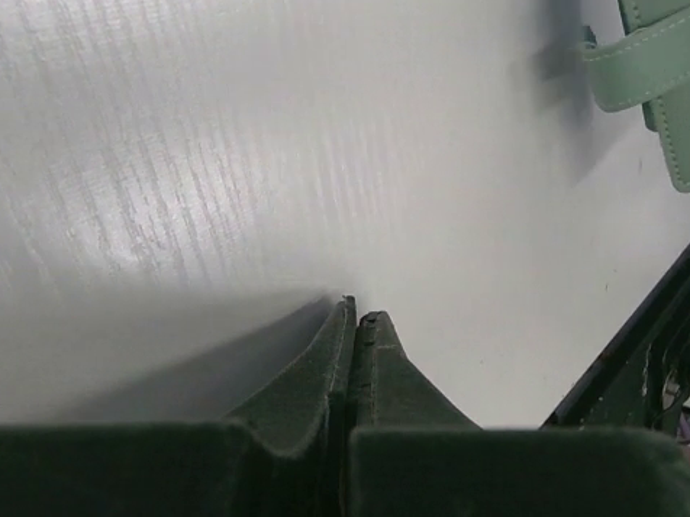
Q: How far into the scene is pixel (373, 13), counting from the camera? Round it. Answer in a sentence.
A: It's about 14 cm away.
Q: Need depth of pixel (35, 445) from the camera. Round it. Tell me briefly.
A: Approximately 3 cm.
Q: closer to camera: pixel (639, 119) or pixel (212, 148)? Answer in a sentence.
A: Pixel (212, 148) is nearer the lens.
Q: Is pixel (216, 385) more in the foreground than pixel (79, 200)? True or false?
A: false
